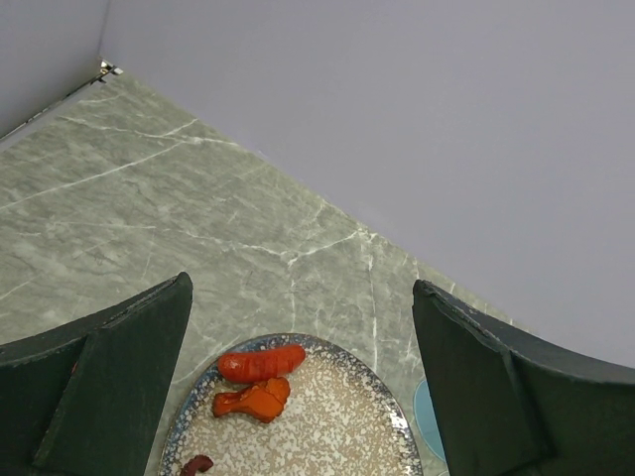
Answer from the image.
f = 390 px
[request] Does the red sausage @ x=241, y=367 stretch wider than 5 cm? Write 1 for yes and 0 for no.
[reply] 0
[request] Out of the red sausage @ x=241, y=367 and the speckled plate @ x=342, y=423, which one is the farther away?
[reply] the speckled plate
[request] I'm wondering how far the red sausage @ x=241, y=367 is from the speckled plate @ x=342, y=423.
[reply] 13.5 cm
